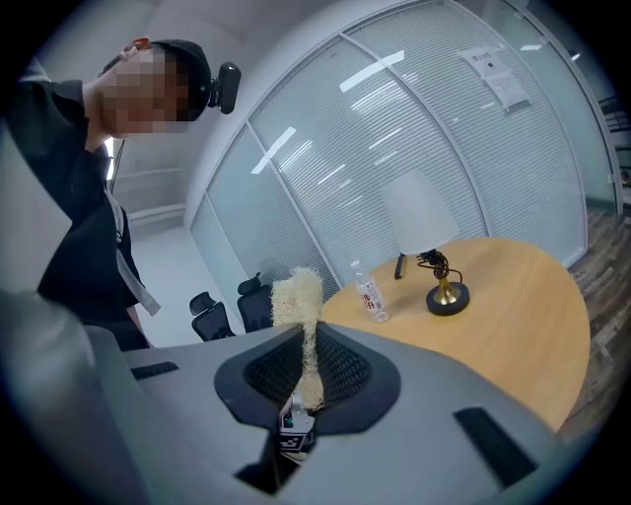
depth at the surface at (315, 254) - 47.8in
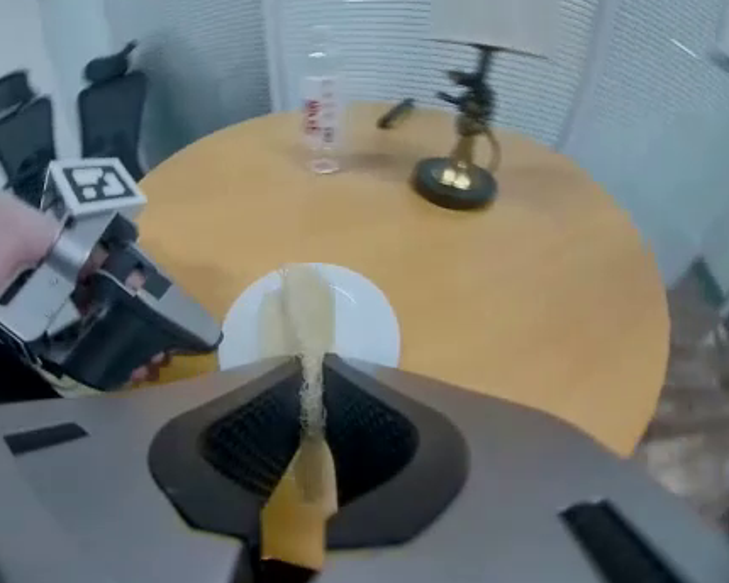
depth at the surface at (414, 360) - 8.6in
